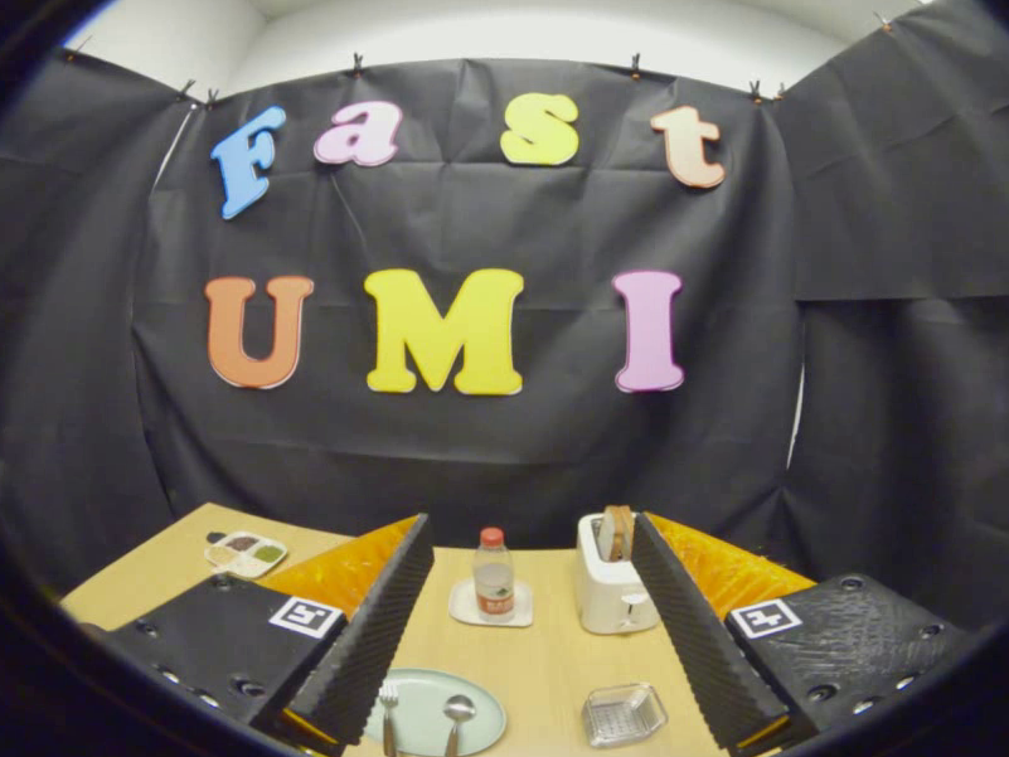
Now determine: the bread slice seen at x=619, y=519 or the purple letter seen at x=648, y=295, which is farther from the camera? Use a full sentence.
Between the bread slice seen at x=619, y=519 and the purple letter seen at x=648, y=295, the object deeper in the scene is the purple letter.
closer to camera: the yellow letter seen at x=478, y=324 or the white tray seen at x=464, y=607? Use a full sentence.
In this photo, of the yellow letter seen at x=478, y=324 and the white tray seen at x=464, y=607, the one closer to the camera is the white tray.
